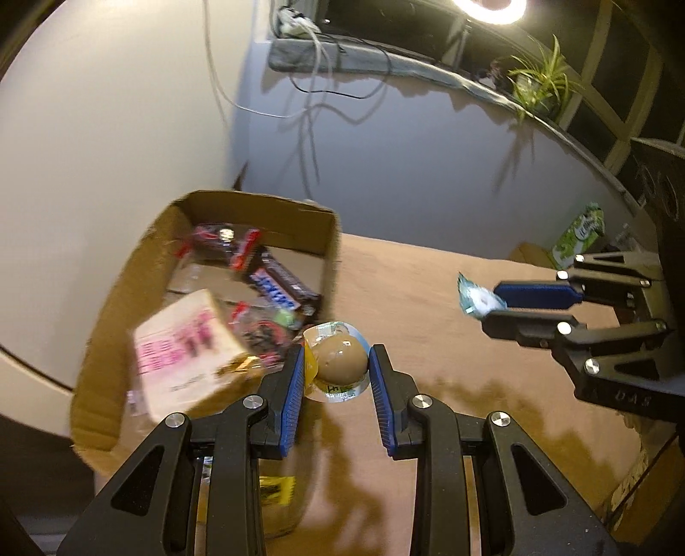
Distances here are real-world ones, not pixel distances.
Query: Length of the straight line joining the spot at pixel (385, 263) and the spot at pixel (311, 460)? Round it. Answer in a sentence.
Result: The estimated distance from the spot at pixel (311, 460) to the spot at pixel (385, 263) is 20 centimetres.
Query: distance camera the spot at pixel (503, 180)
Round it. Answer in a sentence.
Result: From the viewpoint of this photo, the spot at pixel (503, 180) is 59 centimetres away.
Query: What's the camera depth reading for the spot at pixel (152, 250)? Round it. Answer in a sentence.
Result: The distance between the lens and the spot at pixel (152, 250) is 19 centimetres.
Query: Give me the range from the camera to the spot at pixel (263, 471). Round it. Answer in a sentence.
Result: Relative to the camera, the spot at pixel (263, 471) sits at a depth of 14 centimetres.
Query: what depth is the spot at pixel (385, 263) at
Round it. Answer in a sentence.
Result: The photo places the spot at pixel (385, 263) at a depth of 27 centimetres.
